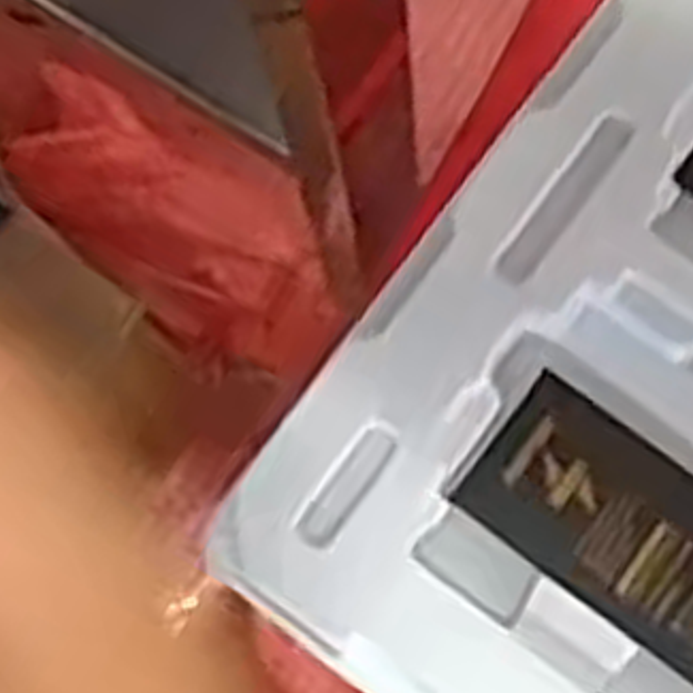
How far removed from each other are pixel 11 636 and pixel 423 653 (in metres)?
0.23

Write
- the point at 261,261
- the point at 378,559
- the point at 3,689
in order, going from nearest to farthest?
the point at 3,689, the point at 378,559, the point at 261,261

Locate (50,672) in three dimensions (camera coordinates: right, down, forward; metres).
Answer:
(-0.025, 0.028, 0.151)

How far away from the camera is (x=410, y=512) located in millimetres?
383

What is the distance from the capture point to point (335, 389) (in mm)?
386

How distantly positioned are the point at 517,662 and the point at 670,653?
0.03 meters

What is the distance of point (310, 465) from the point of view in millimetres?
382

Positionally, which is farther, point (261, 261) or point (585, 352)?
point (261, 261)

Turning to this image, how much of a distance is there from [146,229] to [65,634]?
72.0 centimetres

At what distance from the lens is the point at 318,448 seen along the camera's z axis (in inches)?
15.09

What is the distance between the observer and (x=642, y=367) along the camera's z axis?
1.302 ft

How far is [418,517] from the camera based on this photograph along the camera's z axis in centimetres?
38.3

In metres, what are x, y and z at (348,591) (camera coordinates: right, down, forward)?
(0.001, 0.053, 0.378)

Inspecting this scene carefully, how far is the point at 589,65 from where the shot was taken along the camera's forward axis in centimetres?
40.0

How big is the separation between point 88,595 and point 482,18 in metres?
0.82

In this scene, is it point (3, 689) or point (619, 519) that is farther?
point (619, 519)

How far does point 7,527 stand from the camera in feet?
0.52

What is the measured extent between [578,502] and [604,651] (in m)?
0.03

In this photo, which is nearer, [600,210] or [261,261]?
[600,210]

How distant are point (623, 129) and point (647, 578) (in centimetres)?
10.5

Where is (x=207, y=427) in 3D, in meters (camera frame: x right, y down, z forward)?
(-0.071, 0.041, 0.895)

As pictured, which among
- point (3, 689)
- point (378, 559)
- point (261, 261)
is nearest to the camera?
point (3, 689)

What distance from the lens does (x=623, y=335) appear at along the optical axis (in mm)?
398
